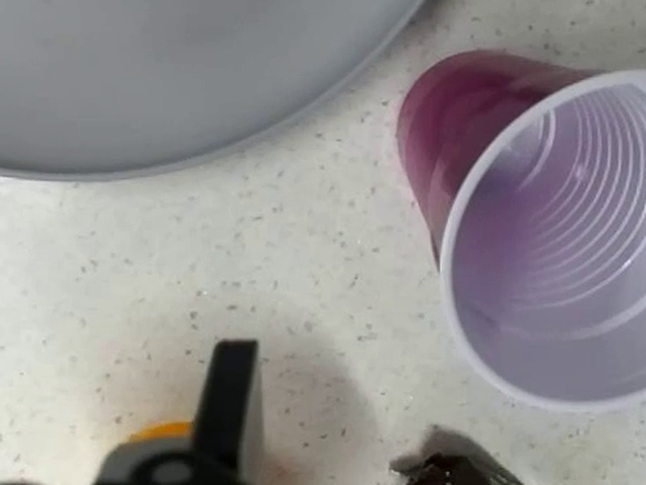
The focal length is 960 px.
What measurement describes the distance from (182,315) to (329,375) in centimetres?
6.4

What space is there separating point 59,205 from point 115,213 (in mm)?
19

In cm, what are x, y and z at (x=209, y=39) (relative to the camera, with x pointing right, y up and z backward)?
(-3.7, 6.6, -31.4)

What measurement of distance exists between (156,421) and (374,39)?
16.7cm

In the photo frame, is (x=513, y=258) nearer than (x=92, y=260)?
Yes

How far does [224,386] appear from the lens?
0.455 feet

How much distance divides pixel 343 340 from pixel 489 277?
90 mm

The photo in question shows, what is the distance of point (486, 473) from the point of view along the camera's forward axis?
15.38 inches

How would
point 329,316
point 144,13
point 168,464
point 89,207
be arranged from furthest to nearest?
point 329,316, point 89,207, point 144,13, point 168,464

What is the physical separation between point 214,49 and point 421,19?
0.07 metres

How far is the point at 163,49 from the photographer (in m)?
0.31

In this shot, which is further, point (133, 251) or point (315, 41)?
point (133, 251)

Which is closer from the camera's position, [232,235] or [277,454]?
[232,235]

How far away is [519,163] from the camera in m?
0.35

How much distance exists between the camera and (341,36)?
1.031ft

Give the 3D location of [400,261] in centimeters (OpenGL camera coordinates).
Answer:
(2.9, -0.7, -36.2)

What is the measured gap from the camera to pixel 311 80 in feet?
1.04

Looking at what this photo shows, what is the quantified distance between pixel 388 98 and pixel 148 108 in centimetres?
8.3

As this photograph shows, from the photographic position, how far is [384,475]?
39.8cm

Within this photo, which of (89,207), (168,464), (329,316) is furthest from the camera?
(329,316)

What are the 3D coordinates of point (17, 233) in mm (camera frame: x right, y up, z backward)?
(-105, 3, -332)

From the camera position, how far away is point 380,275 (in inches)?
14.27

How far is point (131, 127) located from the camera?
0.32m
